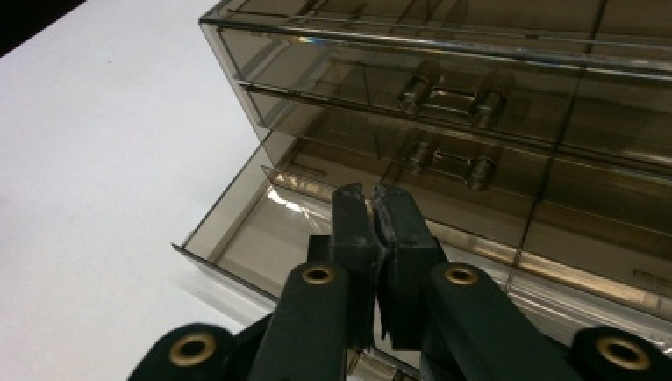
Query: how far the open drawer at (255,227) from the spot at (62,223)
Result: 5.8 inches
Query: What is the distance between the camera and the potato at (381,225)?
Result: I can't spot any potato.
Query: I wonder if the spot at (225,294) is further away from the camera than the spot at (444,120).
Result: Yes
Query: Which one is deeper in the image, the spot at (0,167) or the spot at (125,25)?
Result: The spot at (125,25)
